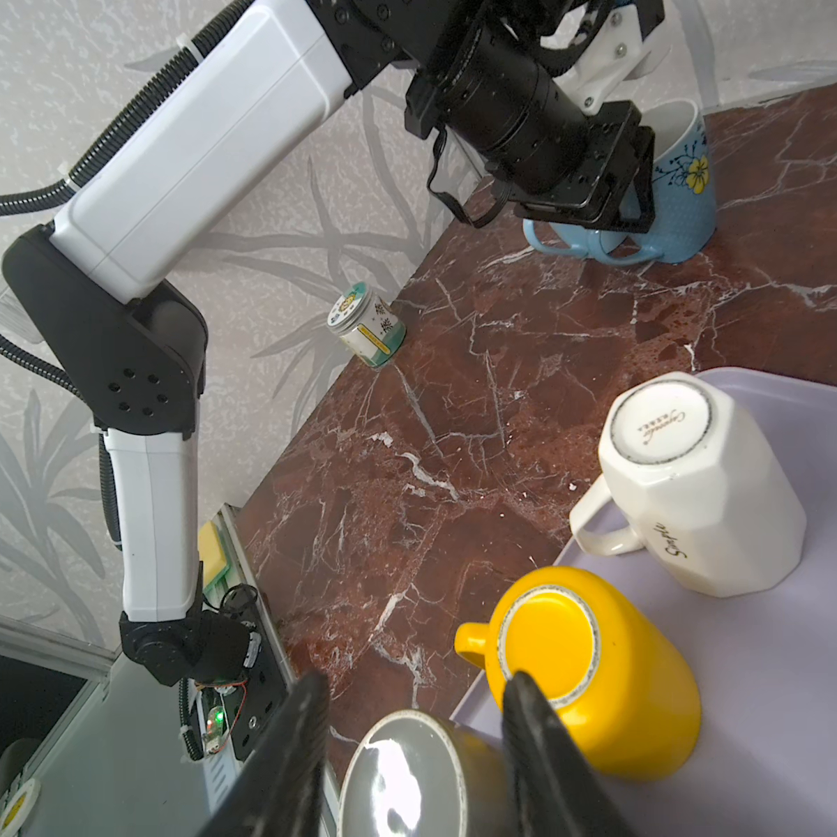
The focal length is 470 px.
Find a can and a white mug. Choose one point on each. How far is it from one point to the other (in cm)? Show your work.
Can: at (363, 321), depth ≈ 65.5 cm
White mug: at (693, 478), depth ≈ 21.0 cm
Offset in the image plane ≈ 24.4 cm
Depth offset = 65.5 - 21.0 = 44.5 cm
Distance = √(offset in the image plane² + depth offset²) = √(24.4² + 44.5²) = 50.8 cm
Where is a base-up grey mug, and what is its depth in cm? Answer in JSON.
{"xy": [423, 786], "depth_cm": 20.8}
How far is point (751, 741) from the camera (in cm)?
23.2
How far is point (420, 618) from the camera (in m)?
0.407
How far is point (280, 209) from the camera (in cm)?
73.0
